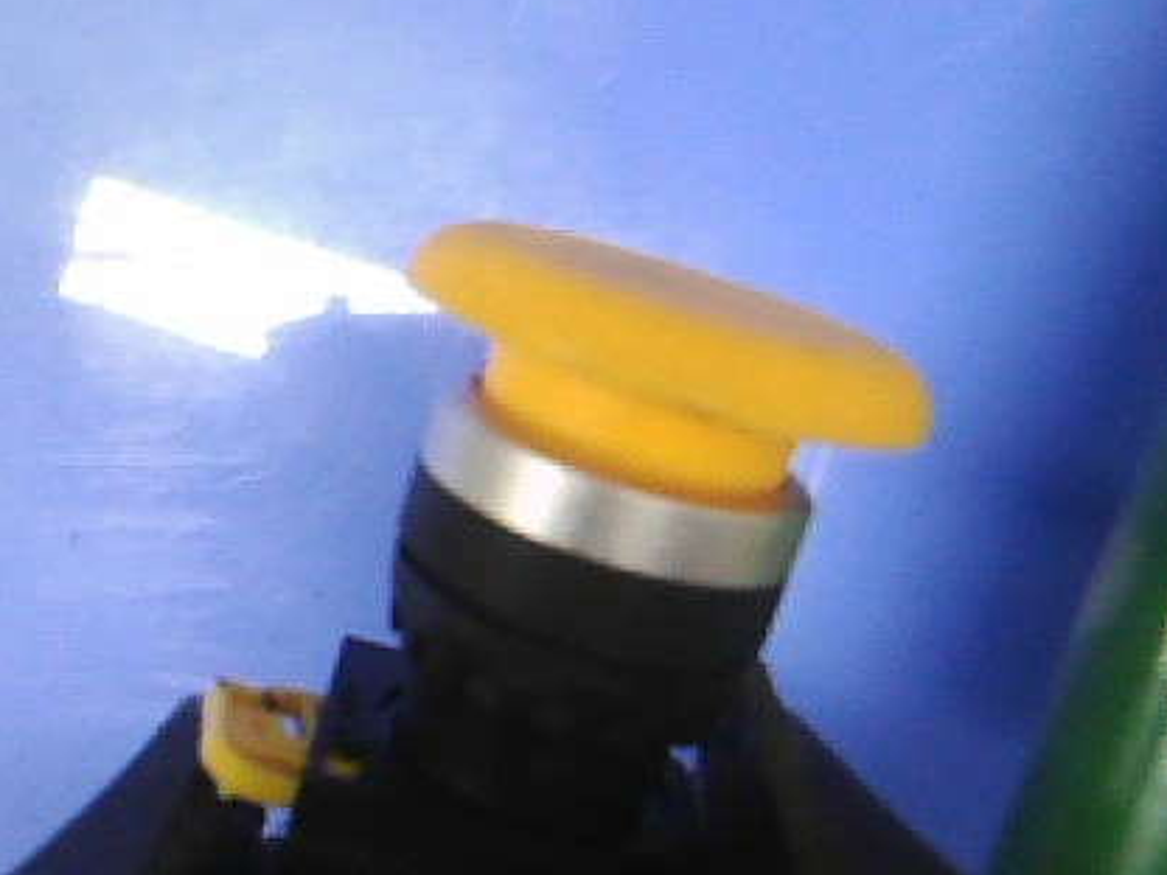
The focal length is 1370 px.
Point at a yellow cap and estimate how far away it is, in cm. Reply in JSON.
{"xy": [663, 377], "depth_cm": 9.6}
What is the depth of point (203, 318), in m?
0.193
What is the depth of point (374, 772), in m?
0.103
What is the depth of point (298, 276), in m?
0.193
